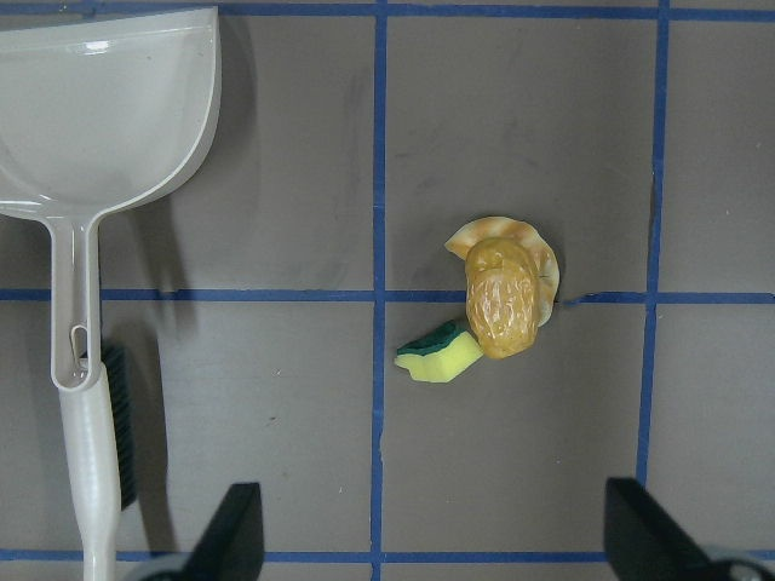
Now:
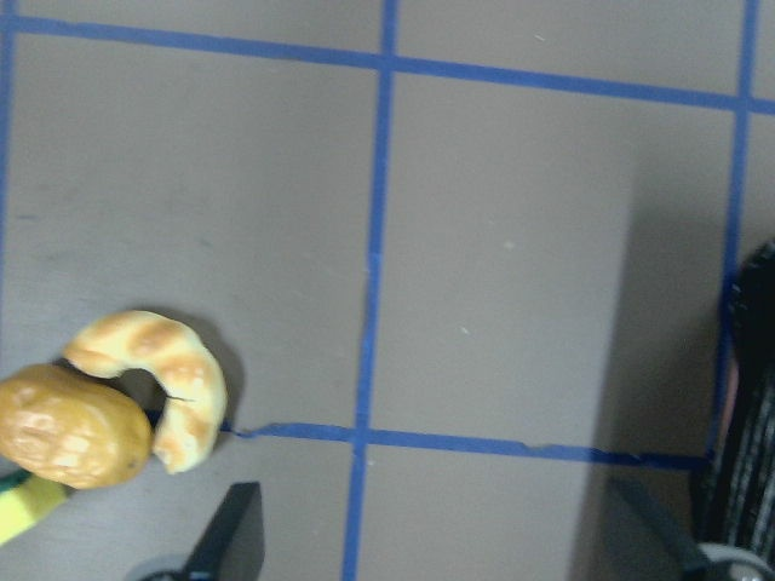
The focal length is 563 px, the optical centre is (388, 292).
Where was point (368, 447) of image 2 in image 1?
[657, 305]
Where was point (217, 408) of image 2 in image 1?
[557, 282]
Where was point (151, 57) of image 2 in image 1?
[488, 26]
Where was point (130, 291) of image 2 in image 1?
[480, 203]
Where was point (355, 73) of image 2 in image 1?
[639, 24]
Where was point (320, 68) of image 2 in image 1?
[613, 23]
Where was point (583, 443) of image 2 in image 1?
out of view
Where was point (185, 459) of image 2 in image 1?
[542, 318]
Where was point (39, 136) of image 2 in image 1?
[409, 93]
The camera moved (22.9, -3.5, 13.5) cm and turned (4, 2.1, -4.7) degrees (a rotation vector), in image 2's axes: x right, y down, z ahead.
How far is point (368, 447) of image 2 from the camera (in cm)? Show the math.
Match in image 1: (657, 305)
Lens distortion: small
Corrected for the turn = (657, 305) rotated by (-4, -2.1, 4.7) degrees = (630, 365)
Parallax in x = 630 - 368 = 262 px
Pixels from centre = 630 - 388 = 242 px
Depth = (focal length * move right - pixels from centre * move ahead) / parallax = (563 * 22.9 - 242 * 13.5) / 262 = (12892.7 - 3267) / 262 = 9625.7 / 262 = 36.7 cm
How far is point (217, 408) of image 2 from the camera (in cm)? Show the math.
Match in image 1: (557, 282)
Lens distortion: small
Corrected for the turn = (557, 282) rotated by (-4, -2.1, 4.7) degrees = (534, 334)
Parallax in x = 534 - 217 = 317 px
Pixels from centre = 534 - 388 = 146 px
Depth = (focal length * move right - pixels from centre * move ahead) / parallax = (563 * 22.9 - 146 * 13.5) / 317 = (12892.7 - 1971) / 317 = 10921.7 / 317 = 34.5 cm
